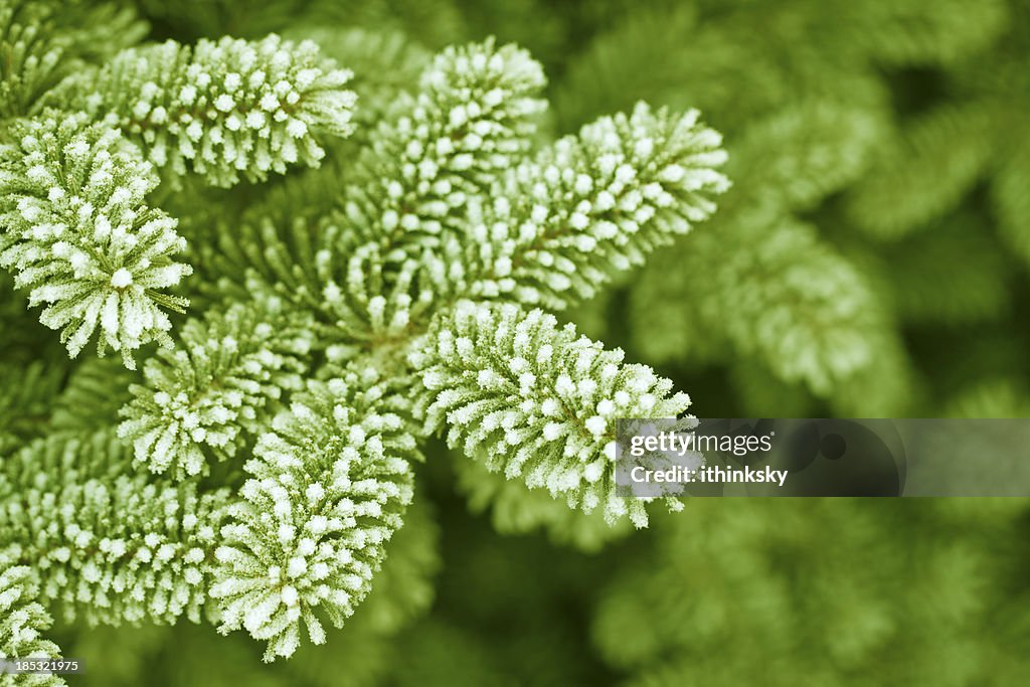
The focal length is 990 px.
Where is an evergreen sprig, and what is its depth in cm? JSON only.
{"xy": [223, 104], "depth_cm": 23.6}
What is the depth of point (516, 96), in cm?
27.1
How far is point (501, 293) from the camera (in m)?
0.262
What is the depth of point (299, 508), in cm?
22.4
